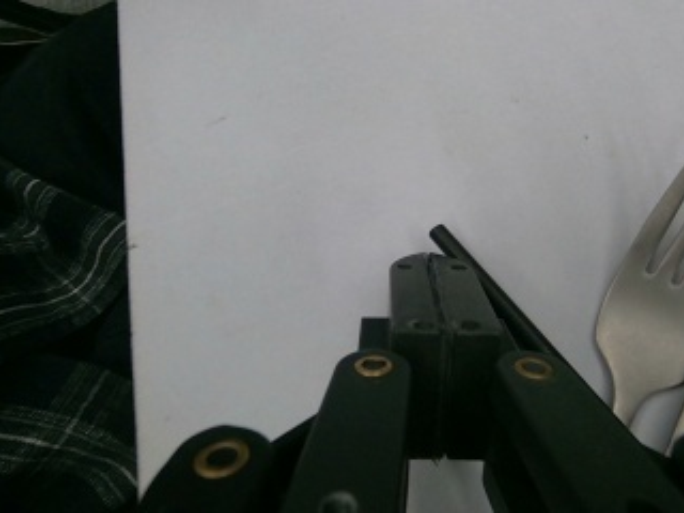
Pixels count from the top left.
The distance between the lens and the spot at 561,75 is 13.2 cm.
Looking through the camera, the spot at 274,204 is about 13.3 cm away.
Measured from the camera, the spot at 255,390 is 11.4 cm away.
The spot at 274,349 appears at a camera distance of 11.7 cm.
The spot at 274,349 and the spot at 274,204 are 4.1 cm apart.
Measured from the camera, the farther of the spot at 576,351 and the spot at 289,253 is the spot at 289,253.
The real-world distance between the spot at 561,75 and the spot at 289,253 is approximately 9.4 cm.
The spot at 101,50 has a depth from the camera of 24.1 cm.
